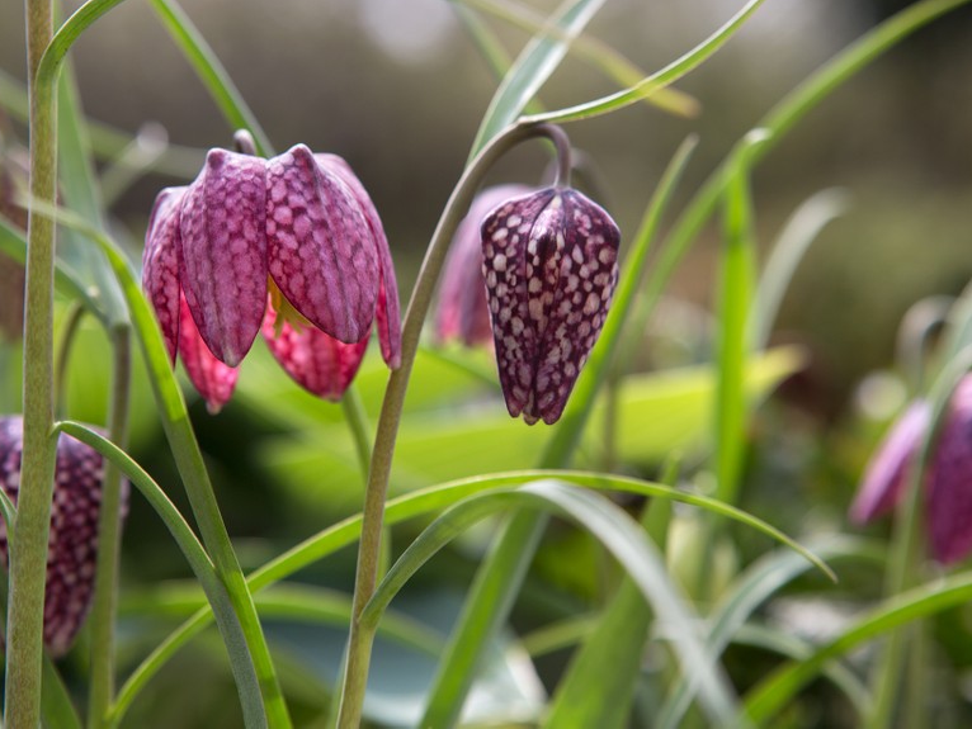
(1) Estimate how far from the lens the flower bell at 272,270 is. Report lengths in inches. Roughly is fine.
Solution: 11 in
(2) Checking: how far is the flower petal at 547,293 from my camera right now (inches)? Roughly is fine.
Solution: 11 in
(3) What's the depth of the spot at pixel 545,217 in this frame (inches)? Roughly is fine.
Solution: 11 in
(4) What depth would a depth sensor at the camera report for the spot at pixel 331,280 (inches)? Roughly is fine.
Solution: 11 in
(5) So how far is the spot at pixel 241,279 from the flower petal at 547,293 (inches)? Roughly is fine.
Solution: 2 in
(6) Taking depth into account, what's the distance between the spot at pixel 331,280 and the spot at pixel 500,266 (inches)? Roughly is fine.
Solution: 1 in
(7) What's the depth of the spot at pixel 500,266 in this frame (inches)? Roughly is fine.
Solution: 11 in
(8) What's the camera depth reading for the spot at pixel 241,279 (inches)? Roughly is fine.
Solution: 11 in
